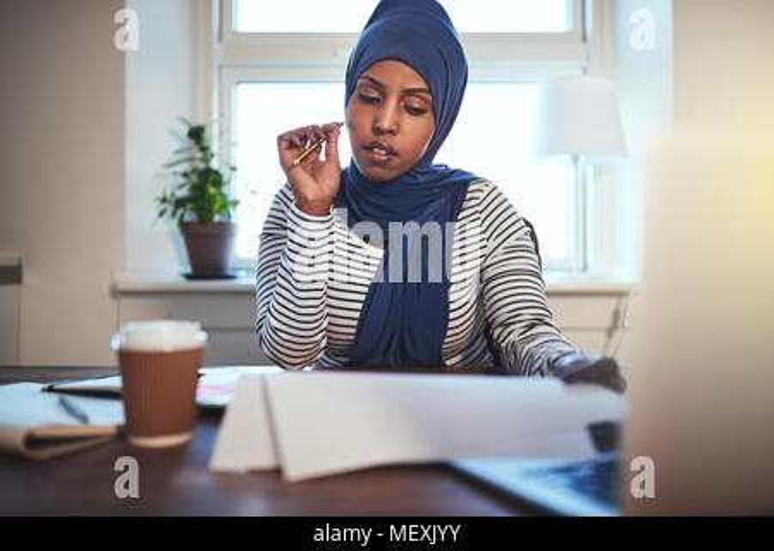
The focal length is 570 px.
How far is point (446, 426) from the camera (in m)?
0.455
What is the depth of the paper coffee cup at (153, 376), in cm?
50.5
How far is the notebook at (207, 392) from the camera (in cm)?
67.5
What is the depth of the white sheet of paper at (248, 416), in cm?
45.0
